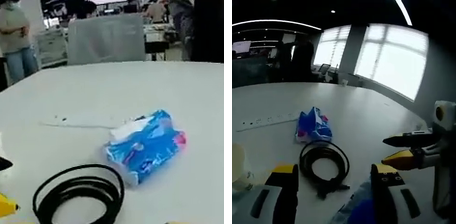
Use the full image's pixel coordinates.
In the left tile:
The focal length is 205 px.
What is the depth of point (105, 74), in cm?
80.8
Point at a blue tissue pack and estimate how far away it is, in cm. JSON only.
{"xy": [147, 145], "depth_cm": 30.0}
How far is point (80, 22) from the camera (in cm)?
112.6
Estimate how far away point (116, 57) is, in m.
1.116
